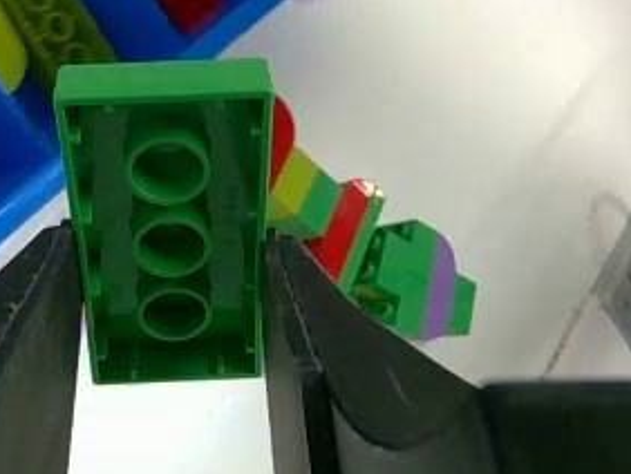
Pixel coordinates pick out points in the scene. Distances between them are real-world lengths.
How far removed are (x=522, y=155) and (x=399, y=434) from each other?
1.919 ft

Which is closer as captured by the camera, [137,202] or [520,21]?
[137,202]

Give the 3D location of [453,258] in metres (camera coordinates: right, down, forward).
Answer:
(0.077, 0.011, 0.518)

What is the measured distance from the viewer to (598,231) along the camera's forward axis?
678mm

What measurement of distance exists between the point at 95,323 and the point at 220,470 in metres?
0.293

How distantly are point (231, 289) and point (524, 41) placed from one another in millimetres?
546

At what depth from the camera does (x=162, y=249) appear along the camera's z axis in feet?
0.487

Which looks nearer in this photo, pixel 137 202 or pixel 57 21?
pixel 137 202

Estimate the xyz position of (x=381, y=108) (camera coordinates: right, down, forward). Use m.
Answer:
(0.040, -0.079, 0.539)

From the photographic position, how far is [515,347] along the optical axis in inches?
23.35

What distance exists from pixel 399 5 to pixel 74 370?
1.545 feet

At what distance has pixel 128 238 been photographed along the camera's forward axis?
14.5 centimetres

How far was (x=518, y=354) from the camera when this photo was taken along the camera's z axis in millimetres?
594

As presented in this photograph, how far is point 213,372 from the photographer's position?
6.56 inches

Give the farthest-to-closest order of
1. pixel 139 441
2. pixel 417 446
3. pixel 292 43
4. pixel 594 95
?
1. pixel 594 95
2. pixel 292 43
3. pixel 139 441
4. pixel 417 446

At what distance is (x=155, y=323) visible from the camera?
158 mm

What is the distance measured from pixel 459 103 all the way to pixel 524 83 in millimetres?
79

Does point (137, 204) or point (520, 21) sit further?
point (520, 21)

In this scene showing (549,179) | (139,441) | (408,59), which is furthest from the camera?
(549,179)

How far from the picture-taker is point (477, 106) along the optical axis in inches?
23.75

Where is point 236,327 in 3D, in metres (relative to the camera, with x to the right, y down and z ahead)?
(-0.015, 0.017, 0.164)

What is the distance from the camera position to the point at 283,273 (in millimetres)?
124
